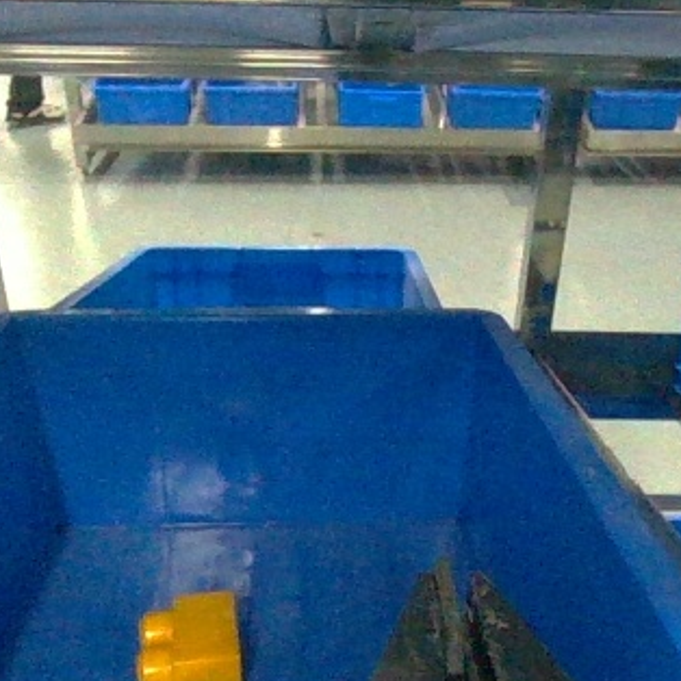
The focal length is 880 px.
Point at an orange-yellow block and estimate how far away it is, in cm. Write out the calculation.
Position in the image: (191, 653)
Edge pixels: (139, 654), (238, 644)
Size in the image = sqrt((238 - 139)^2 + (654 - 644)^2) = 100 px
Actual size: about 5.5 cm
Distance from the camera = focal length * actual size / size in the image = 880 * 5.5 / 100 = 48.4 cm
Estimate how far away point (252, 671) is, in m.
0.517
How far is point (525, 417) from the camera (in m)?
0.478
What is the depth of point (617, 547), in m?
0.341
